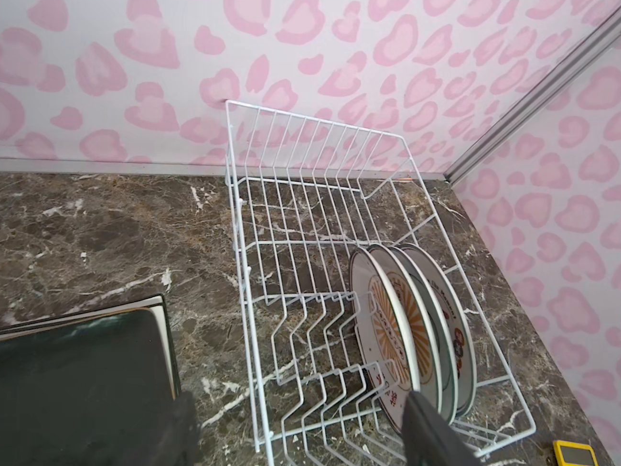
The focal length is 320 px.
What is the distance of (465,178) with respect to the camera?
0.861 metres

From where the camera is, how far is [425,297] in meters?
0.331

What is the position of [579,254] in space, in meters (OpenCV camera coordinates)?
(0.545, 0.040, 0.674)

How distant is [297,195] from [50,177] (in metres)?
0.357

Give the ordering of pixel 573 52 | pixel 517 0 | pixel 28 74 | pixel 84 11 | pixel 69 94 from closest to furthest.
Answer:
1. pixel 84 11
2. pixel 28 74
3. pixel 69 94
4. pixel 517 0
5. pixel 573 52

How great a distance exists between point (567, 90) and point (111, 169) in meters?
0.854

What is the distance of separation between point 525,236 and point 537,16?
1.381 feet

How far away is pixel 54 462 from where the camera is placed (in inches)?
9.92

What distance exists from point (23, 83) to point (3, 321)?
24.2 centimetres

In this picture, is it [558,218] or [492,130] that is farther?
[492,130]

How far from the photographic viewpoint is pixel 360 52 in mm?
467

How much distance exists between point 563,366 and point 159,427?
88.0cm

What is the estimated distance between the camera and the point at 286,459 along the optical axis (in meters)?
0.365

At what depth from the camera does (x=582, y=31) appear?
597 millimetres

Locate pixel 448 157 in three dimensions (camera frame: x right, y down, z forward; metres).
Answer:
(0.342, -0.177, 0.812)

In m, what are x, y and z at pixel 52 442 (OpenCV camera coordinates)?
(-0.211, 0.160, 0.257)

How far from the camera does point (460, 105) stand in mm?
656

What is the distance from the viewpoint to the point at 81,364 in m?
0.290

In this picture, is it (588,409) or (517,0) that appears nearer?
(517,0)

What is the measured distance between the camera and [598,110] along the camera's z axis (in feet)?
2.069

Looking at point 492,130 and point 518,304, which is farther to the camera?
point 492,130

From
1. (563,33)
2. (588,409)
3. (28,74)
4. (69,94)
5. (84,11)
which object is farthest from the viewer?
(588,409)

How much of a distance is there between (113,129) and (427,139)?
60.2 cm
